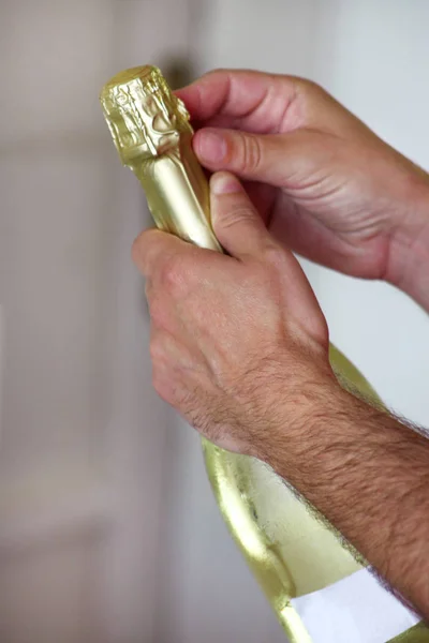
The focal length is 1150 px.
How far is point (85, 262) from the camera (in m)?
0.77
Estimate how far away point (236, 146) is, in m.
0.64
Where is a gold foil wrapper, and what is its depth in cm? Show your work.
Position in the image: (159, 152)
Edge pixels: (124, 73), (202, 247)
Span in pixels = sqrt((202 - 124)^2 + (247 - 73)^2) = 191 px
Actual span: about 9.8 cm
Depth = focal length * actual span / span in pixels = 1150 * 9.8 / 191 = 59.0 cm
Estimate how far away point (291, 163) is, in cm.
70.0
